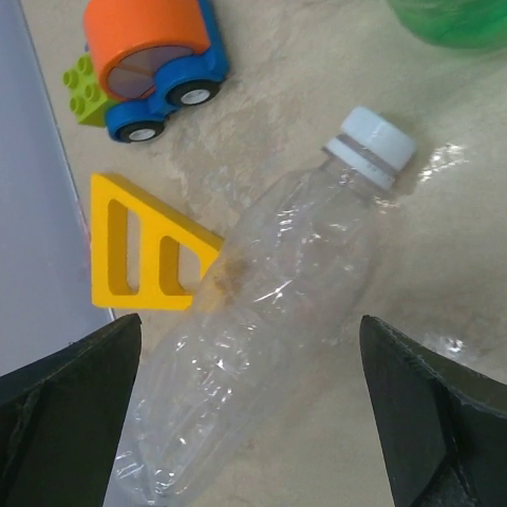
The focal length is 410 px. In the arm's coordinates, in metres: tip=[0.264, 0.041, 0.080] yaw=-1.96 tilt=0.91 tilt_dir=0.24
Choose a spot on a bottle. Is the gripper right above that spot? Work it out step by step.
Bottle: at (289, 275)
Spot straight below the gripper: (319, 297)
Offset right in the image ≈ -0.006 m
Offset up in the image ≈ 0.012 m
Image right, in the arm's axes = (cos(yaw), sin(yaw)) = (cos(-1.96), sin(-1.96)) = (-0.379, -0.925)
Image up, in the arm's axes = (-sin(yaw), cos(yaw)) = (0.925, -0.379)
Move = offset right × image right + offset up × image up = -0.006 × (-0.379, -0.925) + 0.012 × (0.925, -0.379) = (0.013, 0.001) m
Goal = tip + move = (0.264, 0.041) + (0.013, 0.001) = (0.277, 0.042) m
Length of the move = √(0.013² + 0.001²) = 0.013 m
Lined up (within 0.02 m)? 0.013 < 0.02, so yes
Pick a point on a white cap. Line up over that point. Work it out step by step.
White cap: at (390, 148)
Spot straight below the gripper: (319, 297)
Offset right in the image ≈ 0.034 m
Offset up in the image ≈ 0.064 m
Image right, in the arm's axes = (cos(yaw), sin(yaw)) = (cos(-1.96), sin(-1.96)) = (-0.379, -0.925)
Image up, in the arm's axes = (-sin(yaw), cos(yaw)) = (0.925, -0.379)
Move = offset right × image right + offset up × image up = 0.034 × (-0.379, -0.925) + 0.064 × (0.925, -0.379) = (0.046, -0.056) m
Goal = tip + move = (0.264, 0.041) + (0.046, -0.056) = (0.310, -0.015) m
Length of the move = √(0.046² + (-0.056)²) = 0.072 m
Lined up before moving (within 0.02 m)? 0.072 ≥ 0.02, so no
